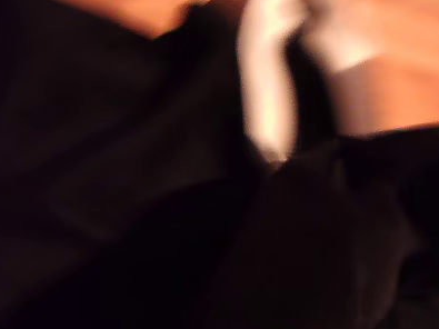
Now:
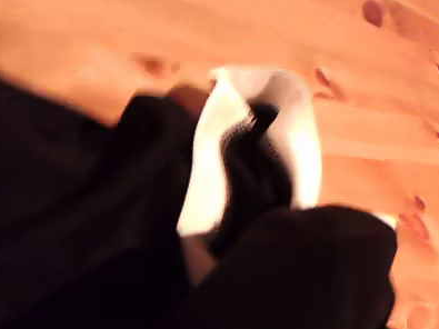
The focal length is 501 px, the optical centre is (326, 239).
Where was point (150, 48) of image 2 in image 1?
out of view
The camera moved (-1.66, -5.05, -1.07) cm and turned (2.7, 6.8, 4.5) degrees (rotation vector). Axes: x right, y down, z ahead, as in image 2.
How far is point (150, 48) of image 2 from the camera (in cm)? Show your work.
Match in image 1: out of view, so can't triangulate
Depth by eye ≈ 27.4 cm
